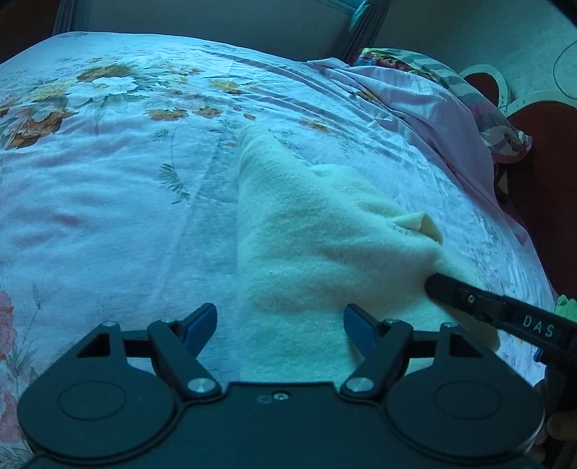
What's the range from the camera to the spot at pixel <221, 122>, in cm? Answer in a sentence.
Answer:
Along the camera's viewing axis, the spot at pixel <221, 122> is 34.8 centimetres out.
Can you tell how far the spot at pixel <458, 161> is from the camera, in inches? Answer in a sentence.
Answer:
Seen from the camera, the spot at pixel <458, 161> lies at a depth of 24.8 inches.
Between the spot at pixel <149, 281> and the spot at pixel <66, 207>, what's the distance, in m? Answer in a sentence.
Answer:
Measured point to point, the spot at pixel <149, 281> and the spot at pixel <66, 207> are 0.113 metres apart.
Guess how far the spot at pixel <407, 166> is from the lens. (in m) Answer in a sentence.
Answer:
The spot at pixel <407, 166> lies at roughly 0.507 metres from the camera.
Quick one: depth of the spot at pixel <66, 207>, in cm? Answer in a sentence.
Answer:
The spot at pixel <66, 207> sits 17.9 centimetres from the camera.
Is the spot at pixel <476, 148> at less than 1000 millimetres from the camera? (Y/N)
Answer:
Y
